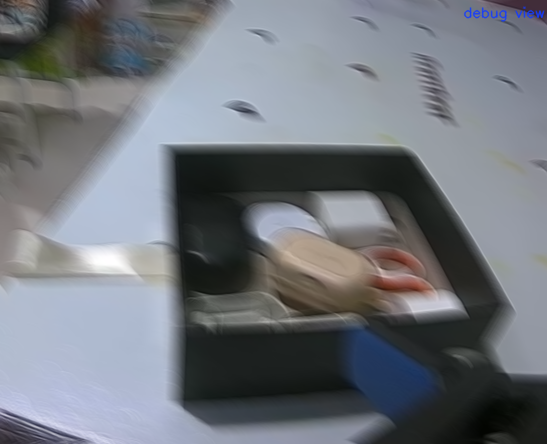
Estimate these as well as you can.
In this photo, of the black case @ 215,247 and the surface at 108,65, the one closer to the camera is the black case @ 215,247.
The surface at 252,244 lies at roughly 39 cm from the camera.
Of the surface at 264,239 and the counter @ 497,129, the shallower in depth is the surface at 264,239.
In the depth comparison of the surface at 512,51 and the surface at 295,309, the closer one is the surface at 295,309.
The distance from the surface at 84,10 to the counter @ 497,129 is 192 cm.
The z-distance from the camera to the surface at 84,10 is 206 cm.
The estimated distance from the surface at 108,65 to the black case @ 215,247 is 218 cm.
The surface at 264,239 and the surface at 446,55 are 59 cm apart.
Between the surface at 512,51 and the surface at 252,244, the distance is 76 cm.
